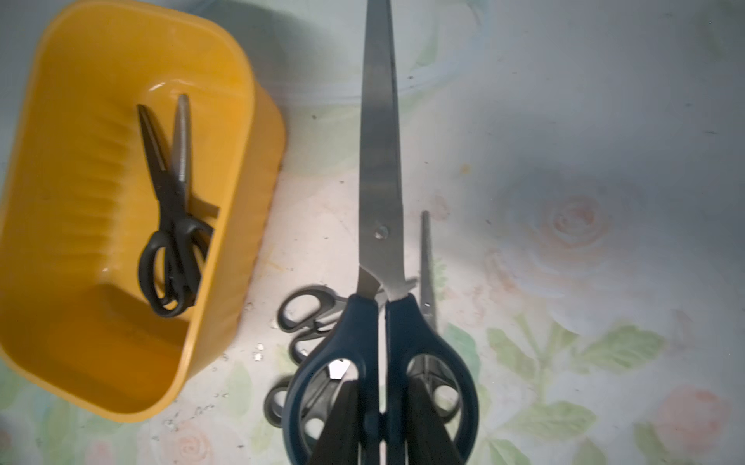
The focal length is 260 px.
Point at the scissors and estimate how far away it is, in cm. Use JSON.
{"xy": [182, 231], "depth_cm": 20.9}
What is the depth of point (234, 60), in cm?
16.3
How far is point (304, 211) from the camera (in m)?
0.223
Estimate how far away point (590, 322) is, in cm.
19.5
